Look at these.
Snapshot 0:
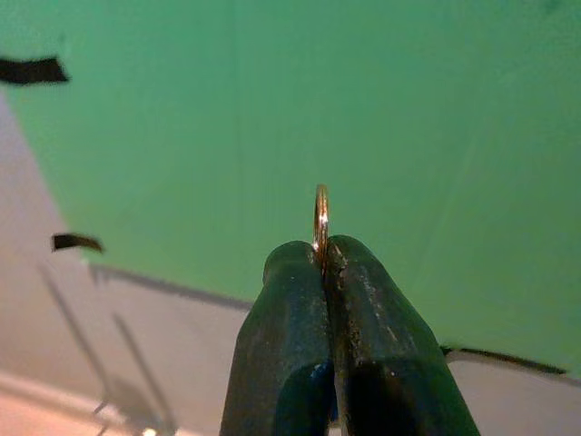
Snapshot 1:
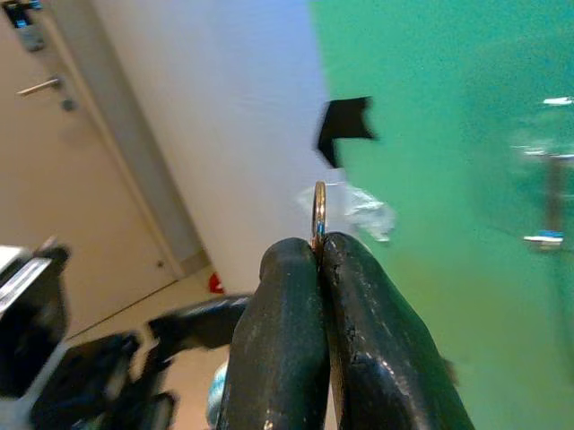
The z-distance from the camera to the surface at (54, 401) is 0.14 meters.
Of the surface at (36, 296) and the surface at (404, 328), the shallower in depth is the surface at (404, 328).
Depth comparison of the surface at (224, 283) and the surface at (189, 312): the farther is the surface at (224, 283).
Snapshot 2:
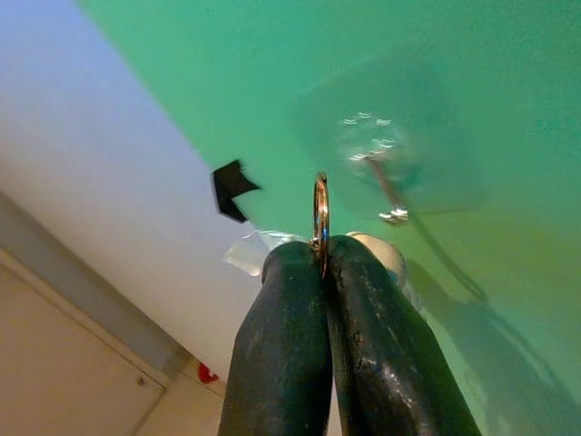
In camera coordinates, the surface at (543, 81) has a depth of 0.08 meters.
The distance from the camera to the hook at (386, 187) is 0.13 meters.
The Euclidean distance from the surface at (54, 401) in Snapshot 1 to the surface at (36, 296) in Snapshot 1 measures 0.04 meters.
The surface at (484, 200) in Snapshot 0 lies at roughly 0.20 meters from the camera.
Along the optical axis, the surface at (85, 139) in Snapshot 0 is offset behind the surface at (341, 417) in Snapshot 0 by 0.19 meters.
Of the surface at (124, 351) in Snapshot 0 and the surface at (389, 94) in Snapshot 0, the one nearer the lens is the surface at (389, 94) in Snapshot 0.
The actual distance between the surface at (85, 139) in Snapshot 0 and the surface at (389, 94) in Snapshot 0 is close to 0.21 meters.
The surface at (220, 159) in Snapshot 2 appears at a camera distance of 0.18 meters.
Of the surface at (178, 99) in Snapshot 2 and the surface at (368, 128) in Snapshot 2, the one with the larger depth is the surface at (178, 99) in Snapshot 2.
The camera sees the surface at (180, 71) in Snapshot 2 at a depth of 0.15 meters.
